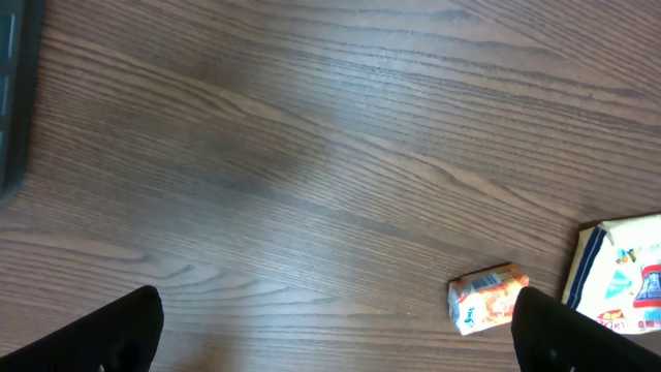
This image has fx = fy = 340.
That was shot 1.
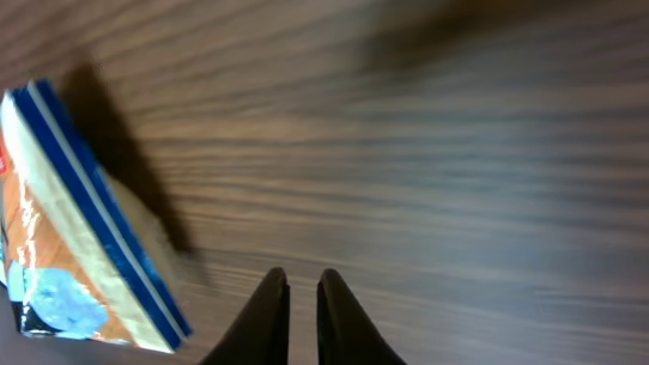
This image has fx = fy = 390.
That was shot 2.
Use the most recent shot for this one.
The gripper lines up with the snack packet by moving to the left.
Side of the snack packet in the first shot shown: right.
